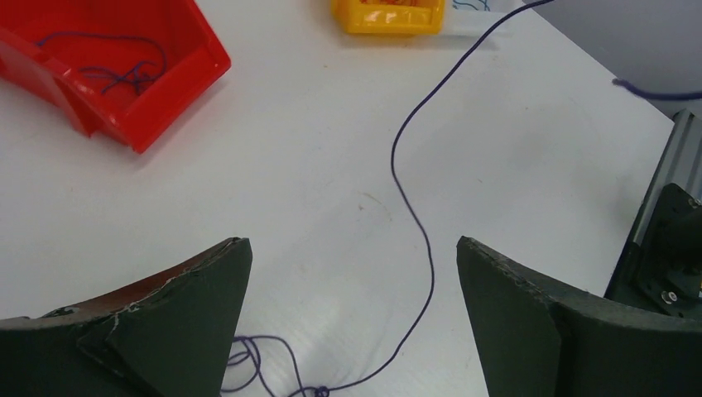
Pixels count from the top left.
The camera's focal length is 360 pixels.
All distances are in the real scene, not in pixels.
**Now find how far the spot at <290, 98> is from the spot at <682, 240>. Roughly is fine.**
Roughly 18 in.

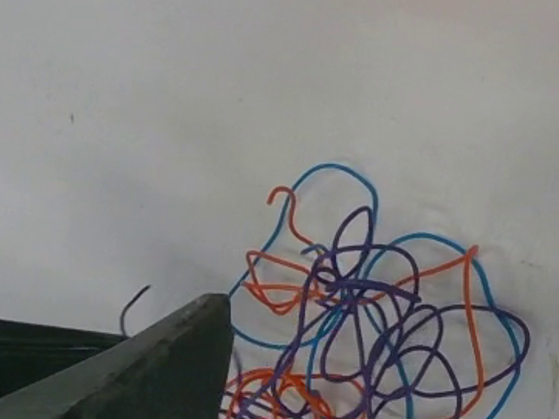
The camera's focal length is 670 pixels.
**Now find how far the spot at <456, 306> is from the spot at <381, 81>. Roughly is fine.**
Roughly 4 in.

